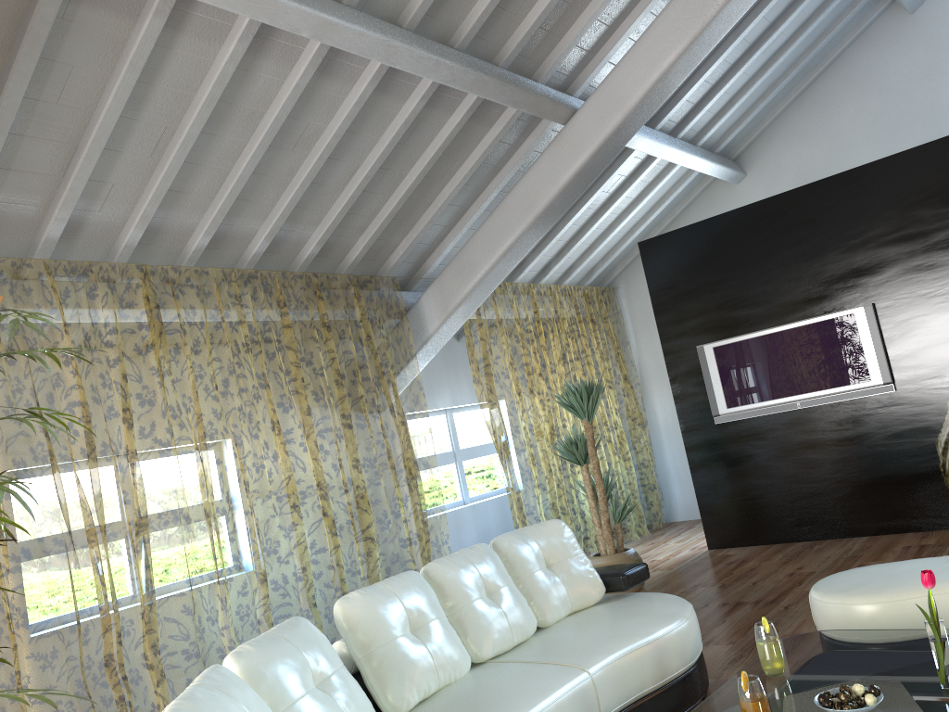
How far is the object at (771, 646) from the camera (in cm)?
264.6
